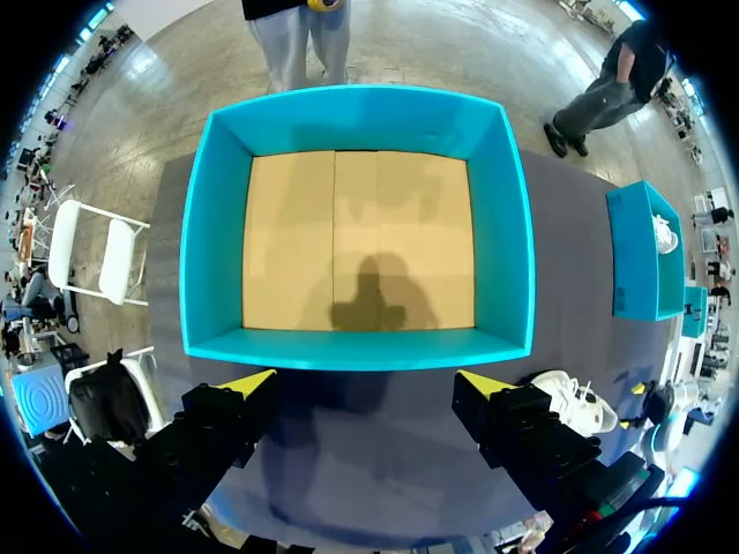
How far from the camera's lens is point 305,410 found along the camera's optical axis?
344mm

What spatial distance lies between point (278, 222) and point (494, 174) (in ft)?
1.02

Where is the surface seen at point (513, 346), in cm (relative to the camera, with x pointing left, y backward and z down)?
(-15.5, -22.1, 6.8)

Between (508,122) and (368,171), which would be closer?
(508,122)

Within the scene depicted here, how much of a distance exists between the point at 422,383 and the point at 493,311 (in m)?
0.15

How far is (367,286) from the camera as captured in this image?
0.34m

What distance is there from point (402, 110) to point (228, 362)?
454mm

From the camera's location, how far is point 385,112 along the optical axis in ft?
0.83

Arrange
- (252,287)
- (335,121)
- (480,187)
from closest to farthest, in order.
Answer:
(335,121), (480,187), (252,287)

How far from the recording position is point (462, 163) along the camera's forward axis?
0.34 meters

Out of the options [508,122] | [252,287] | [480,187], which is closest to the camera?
[508,122]

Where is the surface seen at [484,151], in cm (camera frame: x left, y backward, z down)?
(-16.3, -27.8, -18.3)

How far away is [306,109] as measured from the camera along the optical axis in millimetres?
240

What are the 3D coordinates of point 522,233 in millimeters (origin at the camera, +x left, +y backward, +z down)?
(-163, -217, -52)

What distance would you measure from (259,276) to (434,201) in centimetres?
28.5

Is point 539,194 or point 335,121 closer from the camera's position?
point 335,121

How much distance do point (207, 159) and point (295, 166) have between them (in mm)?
147

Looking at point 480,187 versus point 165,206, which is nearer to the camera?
point 480,187

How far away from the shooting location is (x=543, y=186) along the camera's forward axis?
0.35 m

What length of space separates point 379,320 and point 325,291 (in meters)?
0.09

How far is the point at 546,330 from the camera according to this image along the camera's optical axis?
347mm

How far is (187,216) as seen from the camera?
207 millimetres

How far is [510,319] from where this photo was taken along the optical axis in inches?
9.50
